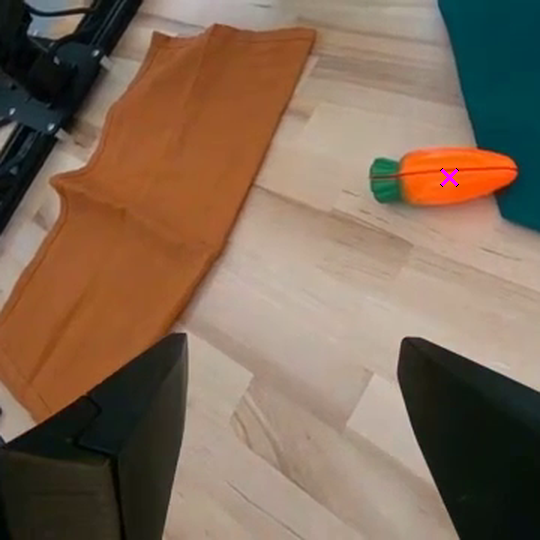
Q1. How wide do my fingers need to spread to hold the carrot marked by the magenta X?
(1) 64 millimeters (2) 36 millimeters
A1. (2)

